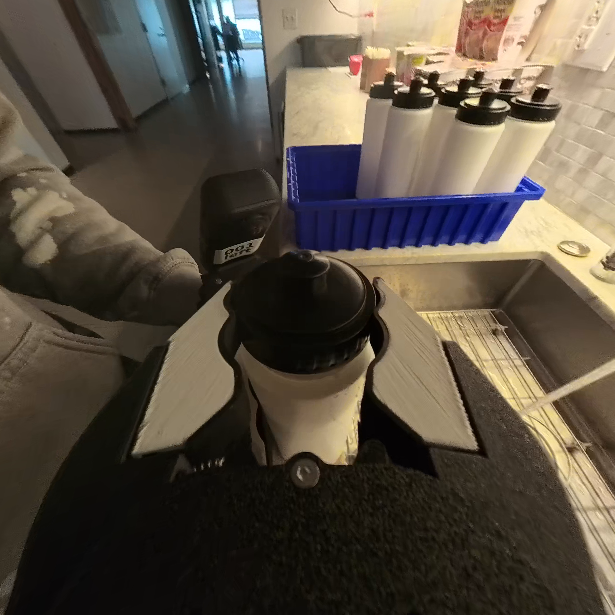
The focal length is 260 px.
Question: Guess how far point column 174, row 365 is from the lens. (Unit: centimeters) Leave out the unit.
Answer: 8.1

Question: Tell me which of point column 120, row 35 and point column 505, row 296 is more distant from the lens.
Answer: point column 120, row 35

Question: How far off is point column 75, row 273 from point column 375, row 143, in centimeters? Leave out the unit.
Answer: 51.6

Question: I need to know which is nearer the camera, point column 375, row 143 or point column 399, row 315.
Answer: point column 399, row 315

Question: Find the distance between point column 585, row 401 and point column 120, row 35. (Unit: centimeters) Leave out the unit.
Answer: 635.1

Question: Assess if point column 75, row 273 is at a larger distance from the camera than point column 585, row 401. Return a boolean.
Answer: false

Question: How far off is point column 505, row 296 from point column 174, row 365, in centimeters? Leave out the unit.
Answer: 68.1

